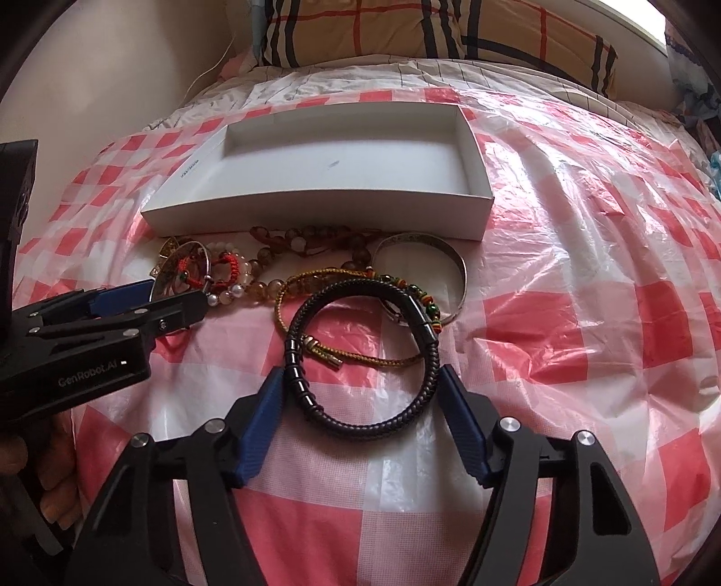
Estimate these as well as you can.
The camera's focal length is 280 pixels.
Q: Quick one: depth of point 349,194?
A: 15.5 centimeters.
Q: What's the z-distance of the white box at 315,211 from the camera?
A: 17.0 centimeters.
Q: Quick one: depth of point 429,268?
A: 16.0 centimeters.
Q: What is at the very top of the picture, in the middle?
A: Plaid pillows
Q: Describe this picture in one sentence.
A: Robot grippers are held around a black bracelet, with other bracelets and an open white box on a red and white checked plastic cover.
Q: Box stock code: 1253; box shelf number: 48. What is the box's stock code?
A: 1253
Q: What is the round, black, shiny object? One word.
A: Bracelet
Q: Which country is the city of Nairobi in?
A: Kenya
